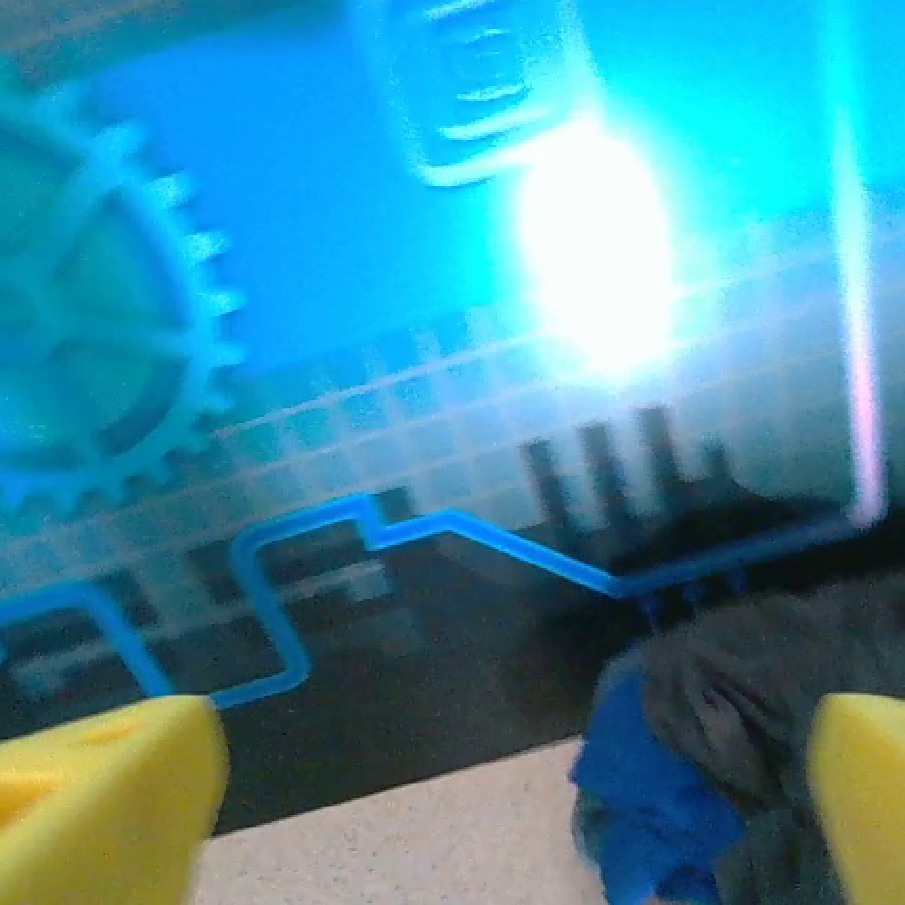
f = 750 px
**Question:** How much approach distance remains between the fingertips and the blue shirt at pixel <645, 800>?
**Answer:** It's 24.4 centimetres.

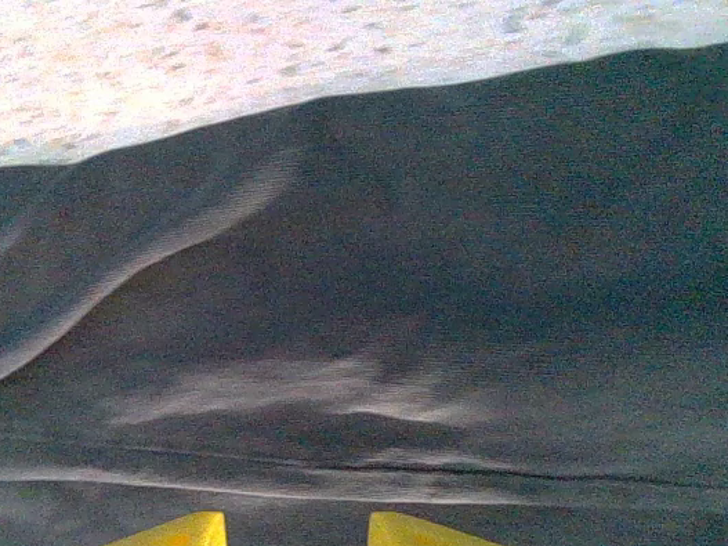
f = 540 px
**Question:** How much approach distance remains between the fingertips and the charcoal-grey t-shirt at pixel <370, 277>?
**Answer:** It's 8.9 centimetres.

